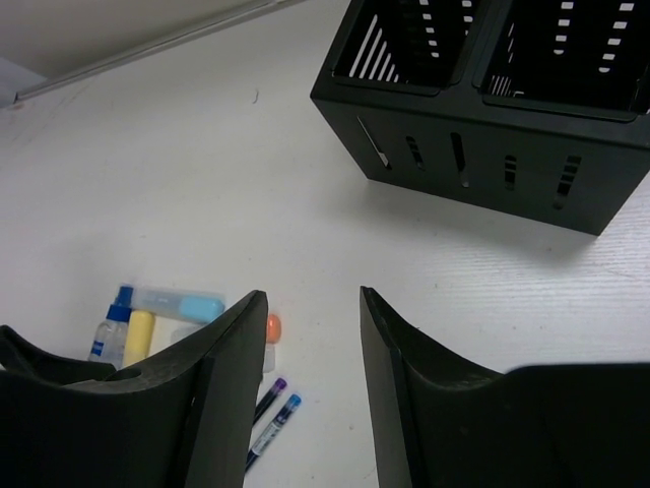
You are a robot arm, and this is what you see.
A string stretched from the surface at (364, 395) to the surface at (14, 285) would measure 0.501 m.
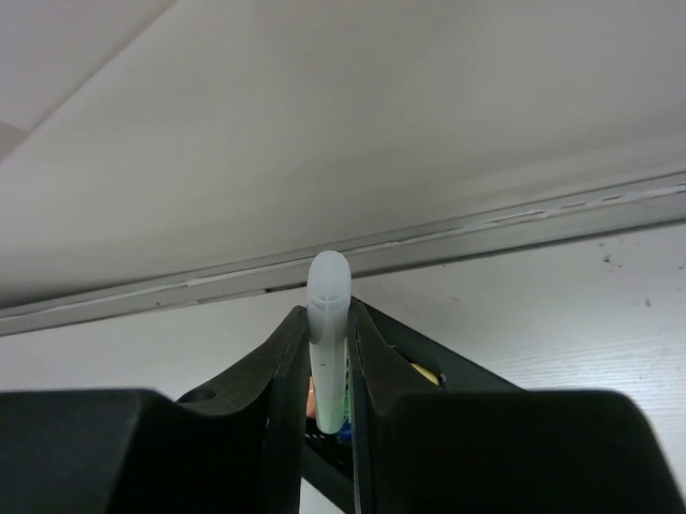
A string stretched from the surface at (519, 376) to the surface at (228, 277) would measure 0.321 m.
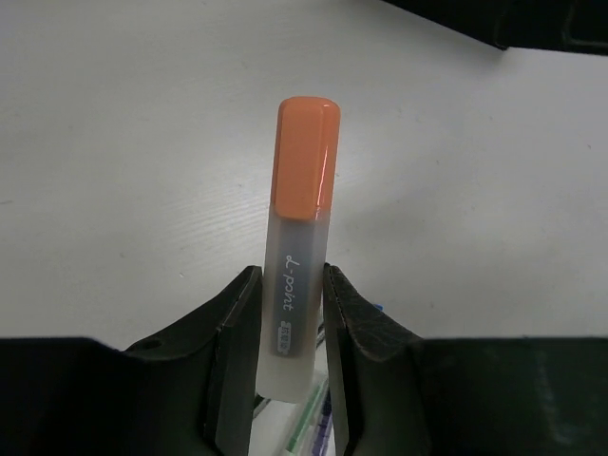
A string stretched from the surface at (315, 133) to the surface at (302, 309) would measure 0.064 m.
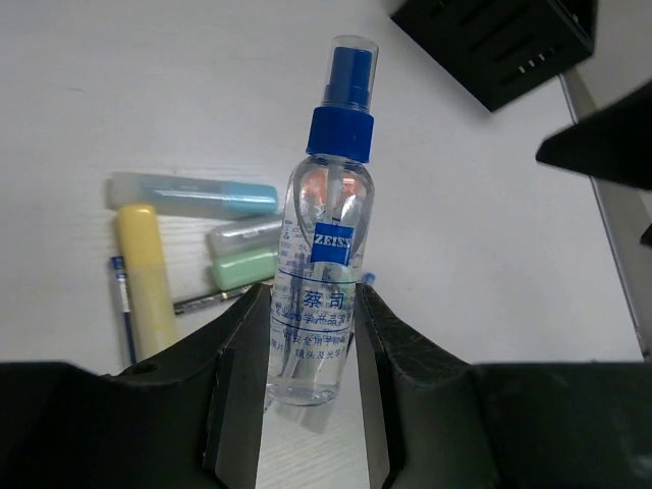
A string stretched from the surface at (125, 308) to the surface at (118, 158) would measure 0.104 m.
